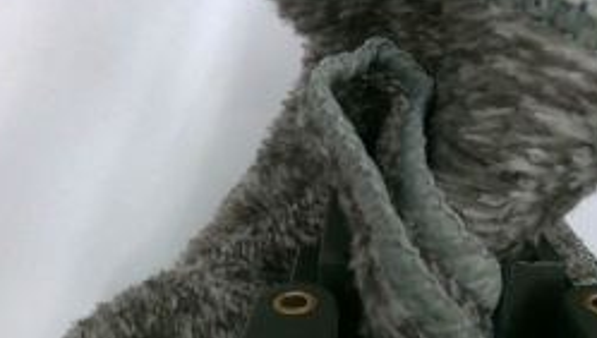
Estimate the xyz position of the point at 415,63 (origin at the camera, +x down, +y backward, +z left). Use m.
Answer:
(-0.019, -0.093, -0.021)

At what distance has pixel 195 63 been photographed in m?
0.20

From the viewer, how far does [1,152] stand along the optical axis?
0.627ft

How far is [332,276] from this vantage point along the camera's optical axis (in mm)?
83

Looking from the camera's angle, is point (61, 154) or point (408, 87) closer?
point (408, 87)

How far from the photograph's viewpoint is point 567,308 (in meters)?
0.07

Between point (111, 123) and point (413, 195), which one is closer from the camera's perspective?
point (413, 195)

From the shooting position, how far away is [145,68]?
7.90 inches

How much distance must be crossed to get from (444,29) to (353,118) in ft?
0.07

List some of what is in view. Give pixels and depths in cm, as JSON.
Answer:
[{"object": "fuzzy grey knitted sock", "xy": [463, 137], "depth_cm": 8.4}]

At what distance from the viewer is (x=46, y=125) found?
19.4 centimetres

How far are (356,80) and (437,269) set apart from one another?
1.49 inches

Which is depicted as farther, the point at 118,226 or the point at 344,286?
the point at 118,226

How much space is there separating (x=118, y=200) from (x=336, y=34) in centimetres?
11.1

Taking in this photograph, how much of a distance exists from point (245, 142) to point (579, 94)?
12.9cm

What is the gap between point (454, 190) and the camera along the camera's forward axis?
8.4cm

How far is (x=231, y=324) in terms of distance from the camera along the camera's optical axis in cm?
12.4

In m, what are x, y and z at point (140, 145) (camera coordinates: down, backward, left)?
(-0.008, -0.190, 0.054)
